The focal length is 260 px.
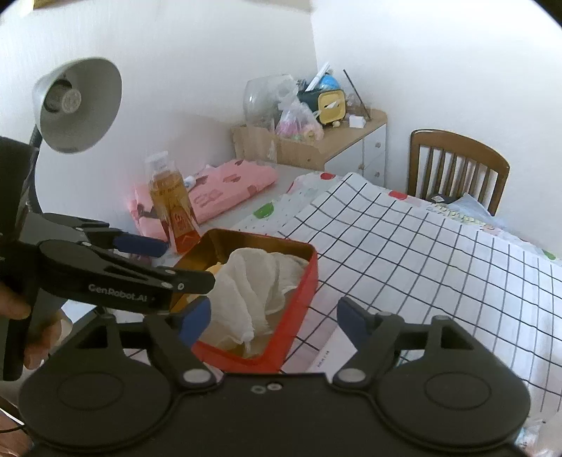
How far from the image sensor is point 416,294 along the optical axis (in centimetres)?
33.4

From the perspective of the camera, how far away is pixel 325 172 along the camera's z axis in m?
0.703

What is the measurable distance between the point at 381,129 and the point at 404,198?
0.616 m

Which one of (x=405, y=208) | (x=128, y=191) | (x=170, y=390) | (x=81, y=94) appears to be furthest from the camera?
(x=128, y=191)

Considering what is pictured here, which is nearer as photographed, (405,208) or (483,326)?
(483,326)

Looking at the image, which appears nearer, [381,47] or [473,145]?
[473,145]

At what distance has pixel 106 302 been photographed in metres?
0.117

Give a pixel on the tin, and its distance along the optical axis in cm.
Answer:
(302, 295), 30.7 cm

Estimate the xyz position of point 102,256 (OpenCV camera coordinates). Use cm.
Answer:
(-10.6, 1.0, 13.4)

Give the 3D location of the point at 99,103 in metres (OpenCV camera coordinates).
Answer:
(-0.258, -0.199, 0.278)

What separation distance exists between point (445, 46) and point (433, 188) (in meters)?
0.641

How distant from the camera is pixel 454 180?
3.007ft

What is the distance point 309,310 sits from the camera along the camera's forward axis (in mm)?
345

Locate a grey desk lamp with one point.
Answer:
[77, 102]

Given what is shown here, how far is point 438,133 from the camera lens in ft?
2.756

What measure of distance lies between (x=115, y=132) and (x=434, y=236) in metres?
0.778

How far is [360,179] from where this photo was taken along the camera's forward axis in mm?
552

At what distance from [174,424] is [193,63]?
85.9cm

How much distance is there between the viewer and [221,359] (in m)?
0.251
